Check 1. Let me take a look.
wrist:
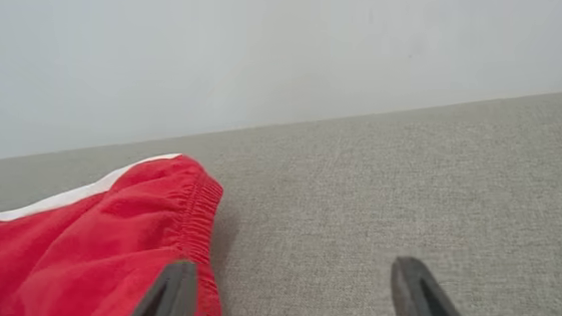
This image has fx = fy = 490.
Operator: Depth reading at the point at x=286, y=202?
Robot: around 27.7 cm
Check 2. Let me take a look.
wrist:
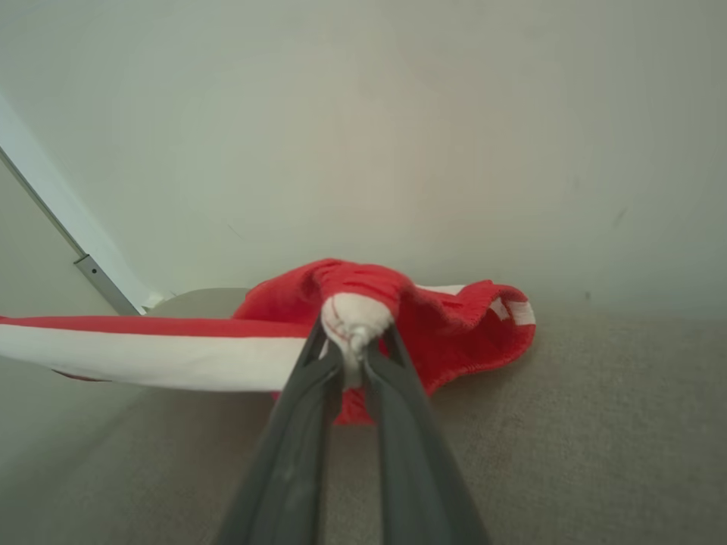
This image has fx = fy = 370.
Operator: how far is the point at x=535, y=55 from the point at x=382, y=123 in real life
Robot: around 14.6 cm
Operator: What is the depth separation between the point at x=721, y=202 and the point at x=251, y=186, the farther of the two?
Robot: around 27.6 cm
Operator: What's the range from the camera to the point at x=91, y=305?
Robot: around 92.9 cm
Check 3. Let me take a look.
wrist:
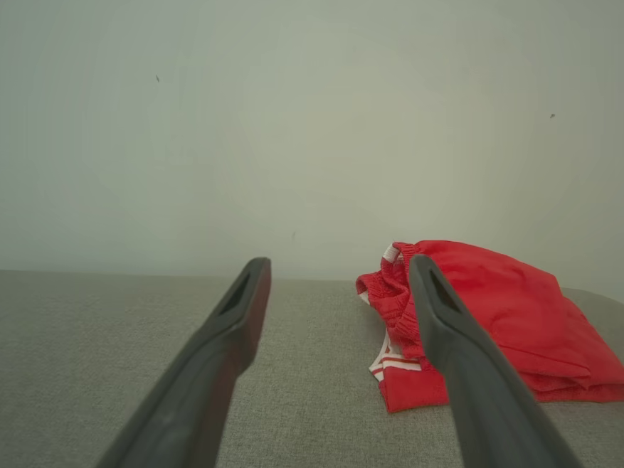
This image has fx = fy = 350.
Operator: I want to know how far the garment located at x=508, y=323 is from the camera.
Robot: around 24.0 cm
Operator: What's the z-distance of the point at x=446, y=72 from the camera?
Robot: around 43.4 cm
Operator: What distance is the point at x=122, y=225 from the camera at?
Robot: around 58.4 cm
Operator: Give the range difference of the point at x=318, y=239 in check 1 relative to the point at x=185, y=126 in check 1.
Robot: around -36.6 cm
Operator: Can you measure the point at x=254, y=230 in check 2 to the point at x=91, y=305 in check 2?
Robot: around 63.5 cm
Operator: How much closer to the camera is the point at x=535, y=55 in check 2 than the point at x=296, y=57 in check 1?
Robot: 25.2 cm
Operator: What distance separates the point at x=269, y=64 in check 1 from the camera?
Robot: around 54.1 cm
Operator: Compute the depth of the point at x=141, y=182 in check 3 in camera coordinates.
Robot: around 55.6 cm
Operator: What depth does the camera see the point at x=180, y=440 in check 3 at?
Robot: around 5.7 cm
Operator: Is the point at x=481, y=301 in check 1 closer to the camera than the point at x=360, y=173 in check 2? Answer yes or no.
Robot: yes
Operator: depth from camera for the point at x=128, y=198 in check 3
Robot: around 56.8 cm
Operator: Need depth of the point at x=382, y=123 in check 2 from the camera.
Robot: around 37.7 cm
